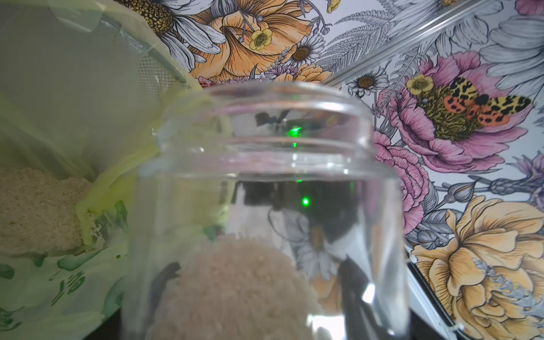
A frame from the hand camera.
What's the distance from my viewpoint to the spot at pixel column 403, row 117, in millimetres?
roughly 616 mm
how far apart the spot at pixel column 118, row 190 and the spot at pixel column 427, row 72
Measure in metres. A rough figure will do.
roughly 0.83 m
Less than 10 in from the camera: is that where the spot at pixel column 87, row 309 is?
yes
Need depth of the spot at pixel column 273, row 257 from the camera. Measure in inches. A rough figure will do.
roughly 2 in
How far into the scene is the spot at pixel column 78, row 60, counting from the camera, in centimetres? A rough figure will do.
roughly 16 cm
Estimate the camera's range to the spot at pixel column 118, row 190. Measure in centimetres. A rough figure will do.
roughly 26 cm
